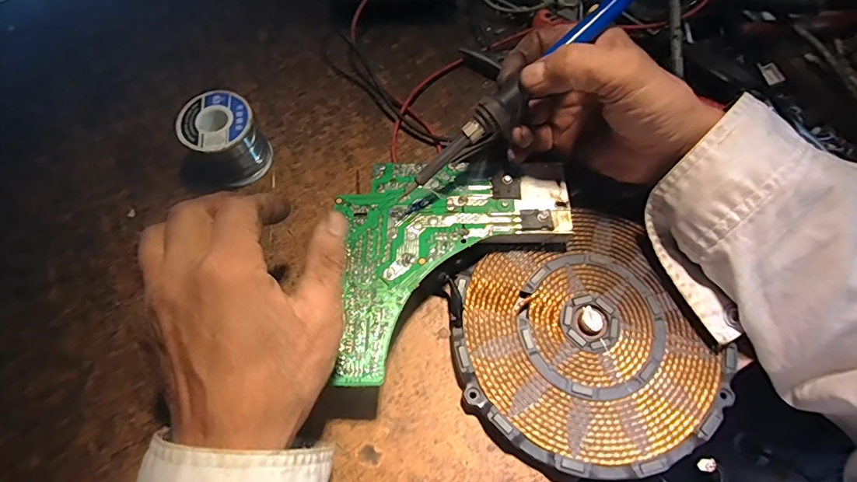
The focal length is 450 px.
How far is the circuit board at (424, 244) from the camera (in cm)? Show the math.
Opposite edges: (335, 209), (571, 209)
Physical size ≈ 15.7 cm
Apparent size = 571 − 335 = 236 px
Depth = focal length × physical size ÷ apparent size = 450 × 15.7 ÷ 236 = 29.9 cm
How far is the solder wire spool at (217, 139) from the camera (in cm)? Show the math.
Opposite edges: (176, 138), (267, 138)
Physical size ≈ 6.9 cm
Apparent size = 267 − 176 = 91 px
Depth = focal length × physical size ÷ apparent size = 450 × 6.9 ÷ 91 = 34.1 cm
